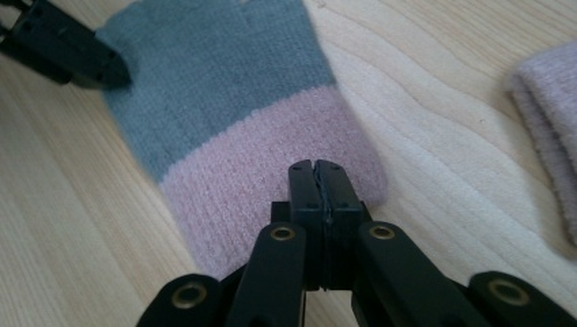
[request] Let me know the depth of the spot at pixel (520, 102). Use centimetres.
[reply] I'd estimate 12 cm.
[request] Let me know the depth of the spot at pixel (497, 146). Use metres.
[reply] About 0.12 m from the camera.
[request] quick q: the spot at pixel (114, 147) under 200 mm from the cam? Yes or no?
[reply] yes
